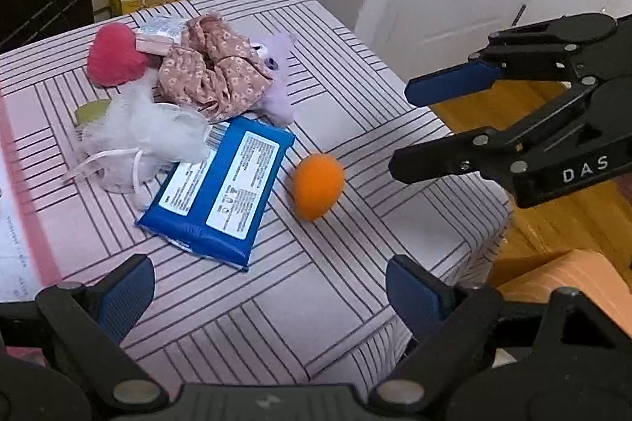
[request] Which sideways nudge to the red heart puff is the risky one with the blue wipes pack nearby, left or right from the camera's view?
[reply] Right.
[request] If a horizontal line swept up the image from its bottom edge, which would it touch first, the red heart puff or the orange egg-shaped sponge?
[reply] The orange egg-shaped sponge.
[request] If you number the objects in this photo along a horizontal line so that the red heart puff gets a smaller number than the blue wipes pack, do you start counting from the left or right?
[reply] Left.
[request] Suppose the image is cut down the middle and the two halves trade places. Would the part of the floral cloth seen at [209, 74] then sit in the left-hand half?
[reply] No.
